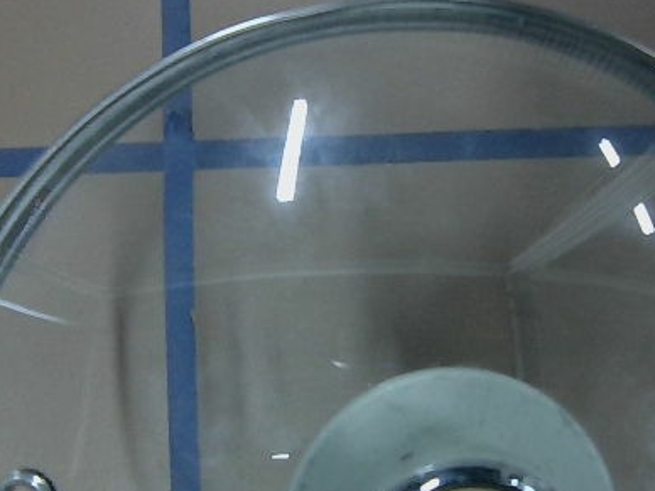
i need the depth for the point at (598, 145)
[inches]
10.1 in.
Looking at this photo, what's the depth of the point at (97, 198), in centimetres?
27.6 cm.
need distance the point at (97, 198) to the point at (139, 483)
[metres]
0.098 m.
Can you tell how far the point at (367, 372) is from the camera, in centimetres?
26.3 cm.
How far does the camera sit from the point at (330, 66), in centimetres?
26.8 cm.
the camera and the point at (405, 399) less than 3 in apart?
No.
